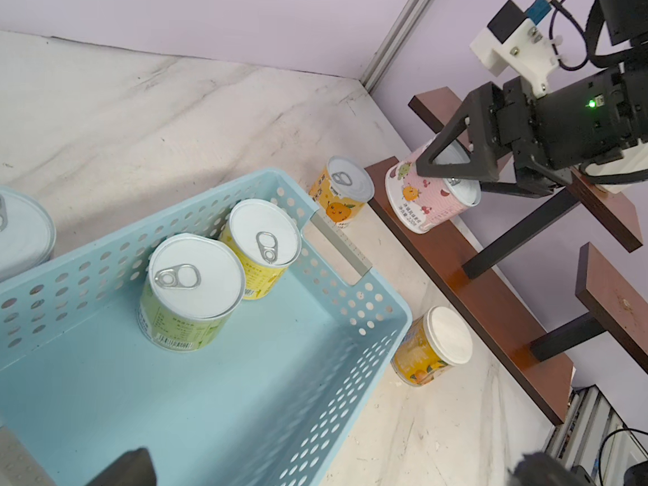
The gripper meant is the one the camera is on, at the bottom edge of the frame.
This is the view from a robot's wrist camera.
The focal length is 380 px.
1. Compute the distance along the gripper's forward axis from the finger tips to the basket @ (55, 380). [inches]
Approximately 5.5 in.
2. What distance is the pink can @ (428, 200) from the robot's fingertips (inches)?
It measures 11.7 in.
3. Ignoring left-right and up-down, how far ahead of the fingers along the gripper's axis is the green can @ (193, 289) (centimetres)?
Close to 19.1 cm.
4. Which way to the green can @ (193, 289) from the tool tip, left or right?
left
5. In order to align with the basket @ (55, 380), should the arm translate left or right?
Going by the photo, left.
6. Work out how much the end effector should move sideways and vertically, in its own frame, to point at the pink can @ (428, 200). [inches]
Move 3.3 in right and 1.1 in down.
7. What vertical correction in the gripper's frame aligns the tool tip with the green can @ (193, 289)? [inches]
The gripper should go 2.5 in down.
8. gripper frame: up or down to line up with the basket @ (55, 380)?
It's down in the gripper's frame.
